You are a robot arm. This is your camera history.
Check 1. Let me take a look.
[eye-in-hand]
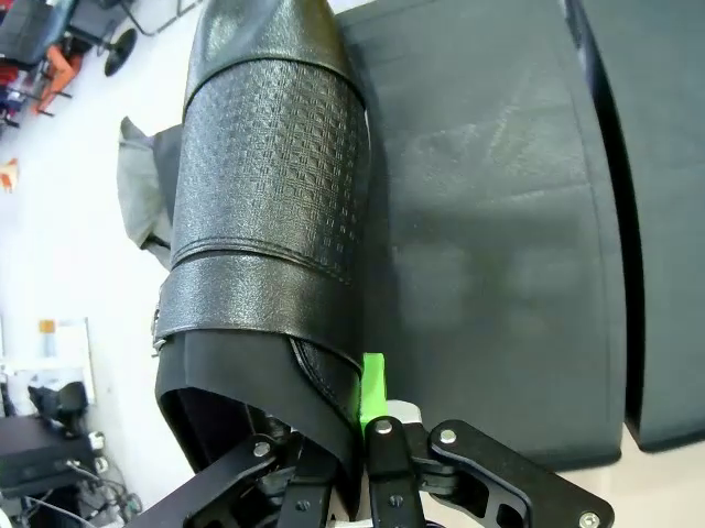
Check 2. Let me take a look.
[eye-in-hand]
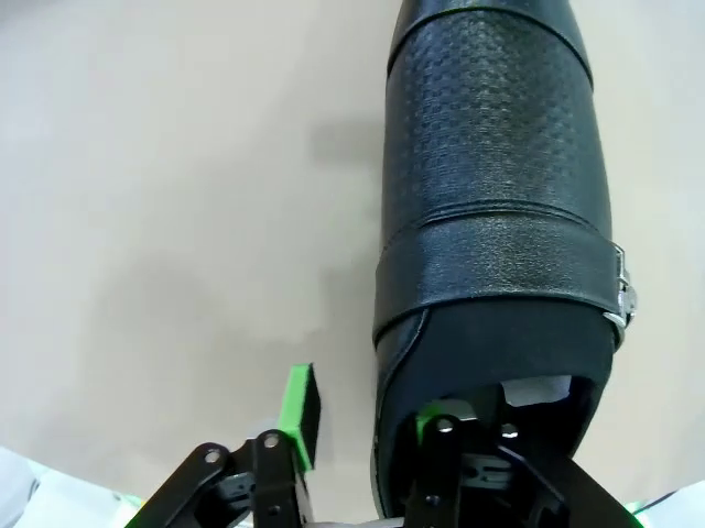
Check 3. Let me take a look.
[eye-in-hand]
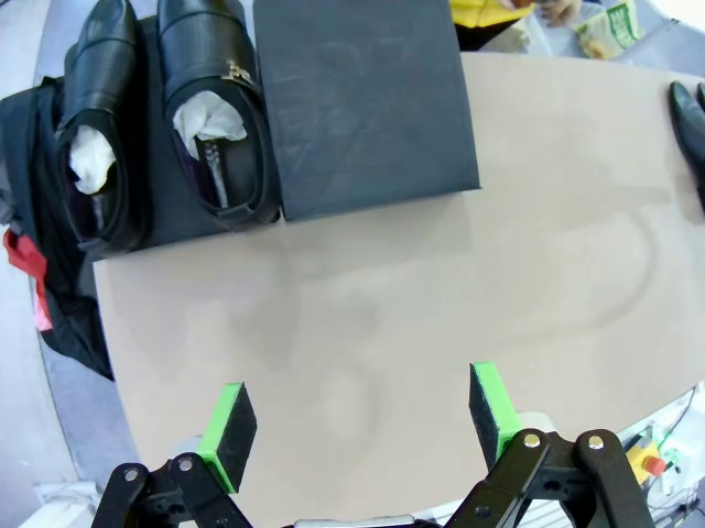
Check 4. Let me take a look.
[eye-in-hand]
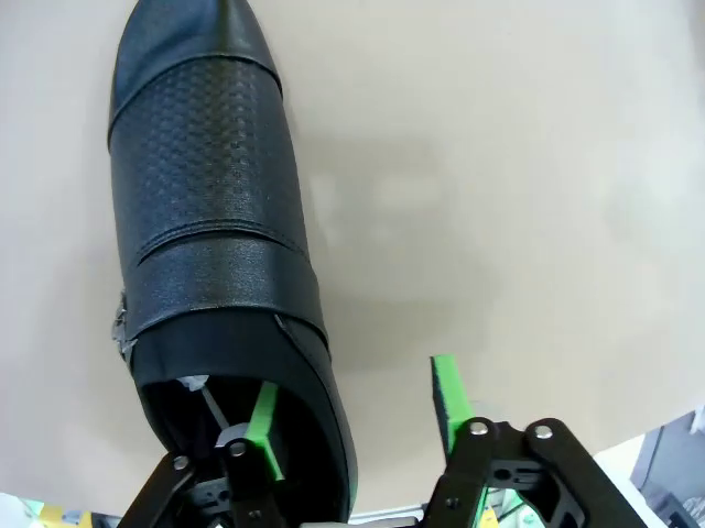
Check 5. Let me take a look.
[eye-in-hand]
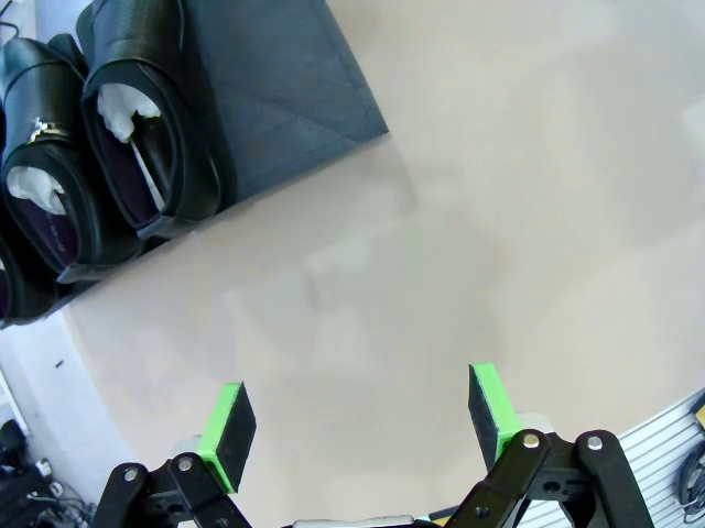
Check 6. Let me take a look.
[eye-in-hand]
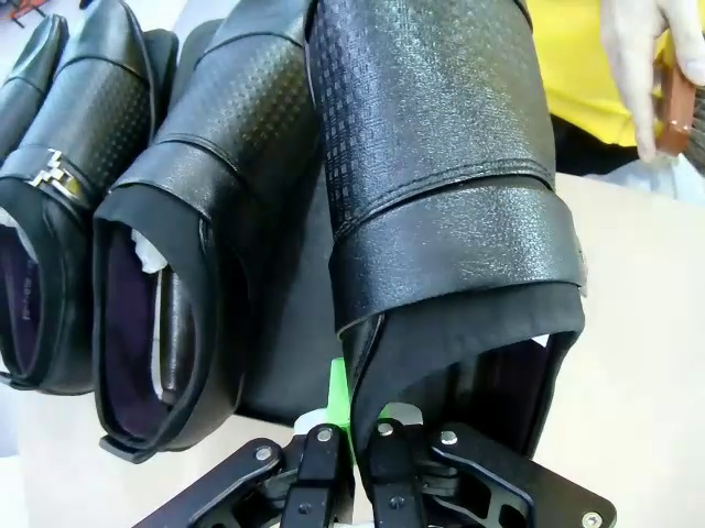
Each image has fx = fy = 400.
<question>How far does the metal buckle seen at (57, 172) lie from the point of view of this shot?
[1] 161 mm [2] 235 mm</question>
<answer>1</answer>
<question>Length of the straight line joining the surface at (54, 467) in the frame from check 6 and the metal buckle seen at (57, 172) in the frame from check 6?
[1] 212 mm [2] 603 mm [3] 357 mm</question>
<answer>3</answer>
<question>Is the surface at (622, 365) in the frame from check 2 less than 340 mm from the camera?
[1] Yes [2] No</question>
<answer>1</answer>
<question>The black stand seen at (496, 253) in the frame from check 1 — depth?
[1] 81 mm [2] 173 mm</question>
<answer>2</answer>
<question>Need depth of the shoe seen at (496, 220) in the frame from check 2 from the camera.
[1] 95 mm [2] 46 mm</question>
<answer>1</answer>
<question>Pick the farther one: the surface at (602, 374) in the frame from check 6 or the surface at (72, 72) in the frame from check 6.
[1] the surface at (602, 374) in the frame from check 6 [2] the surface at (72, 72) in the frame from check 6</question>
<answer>1</answer>
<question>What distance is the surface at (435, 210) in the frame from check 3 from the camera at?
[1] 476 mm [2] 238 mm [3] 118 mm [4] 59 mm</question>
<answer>1</answer>
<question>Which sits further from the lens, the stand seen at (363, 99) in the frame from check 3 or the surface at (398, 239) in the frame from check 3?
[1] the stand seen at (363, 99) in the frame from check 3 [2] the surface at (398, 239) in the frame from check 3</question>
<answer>2</answer>
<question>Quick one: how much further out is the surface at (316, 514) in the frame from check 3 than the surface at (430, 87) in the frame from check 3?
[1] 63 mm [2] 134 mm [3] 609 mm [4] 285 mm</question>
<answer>1</answer>
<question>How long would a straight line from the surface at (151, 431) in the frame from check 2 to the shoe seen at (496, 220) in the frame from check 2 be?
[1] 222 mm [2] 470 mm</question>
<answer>1</answer>
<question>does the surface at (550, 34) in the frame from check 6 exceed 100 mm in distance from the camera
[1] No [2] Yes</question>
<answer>2</answer>
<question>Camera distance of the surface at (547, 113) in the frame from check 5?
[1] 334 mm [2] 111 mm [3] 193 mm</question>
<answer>1</answer>
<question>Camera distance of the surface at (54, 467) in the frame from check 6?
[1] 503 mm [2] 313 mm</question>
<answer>2</answer>
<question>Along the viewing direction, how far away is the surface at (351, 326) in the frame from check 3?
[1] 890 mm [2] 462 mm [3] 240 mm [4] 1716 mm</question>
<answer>2</answer>
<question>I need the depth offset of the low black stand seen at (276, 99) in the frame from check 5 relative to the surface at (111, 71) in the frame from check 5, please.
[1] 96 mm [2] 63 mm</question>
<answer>1</answer>
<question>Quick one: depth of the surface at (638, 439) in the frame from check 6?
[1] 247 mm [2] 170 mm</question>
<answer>1</answer>
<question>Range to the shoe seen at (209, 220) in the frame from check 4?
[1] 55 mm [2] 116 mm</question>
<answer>2</answer>
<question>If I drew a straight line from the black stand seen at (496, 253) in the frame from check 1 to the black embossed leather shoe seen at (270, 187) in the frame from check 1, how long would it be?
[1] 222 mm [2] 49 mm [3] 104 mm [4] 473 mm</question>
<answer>3</answer>
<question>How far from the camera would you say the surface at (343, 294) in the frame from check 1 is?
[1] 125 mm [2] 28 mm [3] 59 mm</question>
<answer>1</answer>
